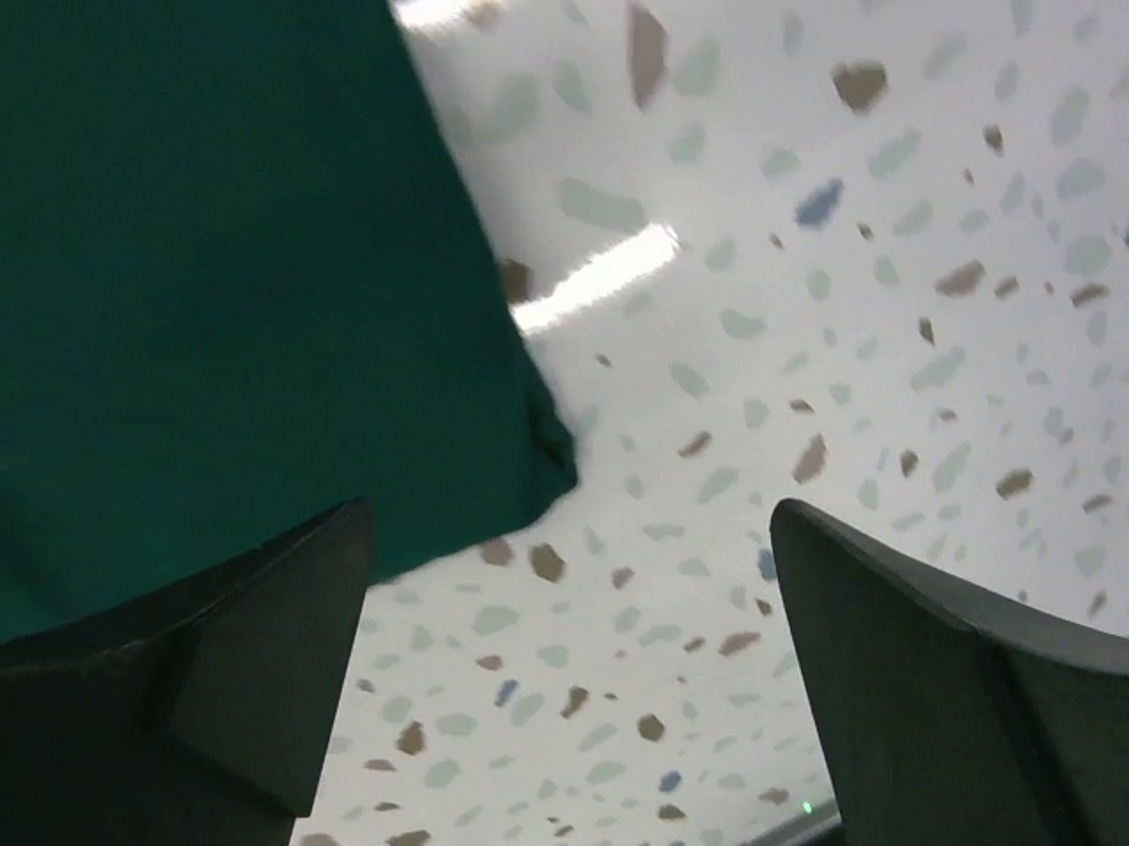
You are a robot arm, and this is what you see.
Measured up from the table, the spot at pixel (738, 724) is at 0.00 meters.
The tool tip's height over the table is 0.10 meters.
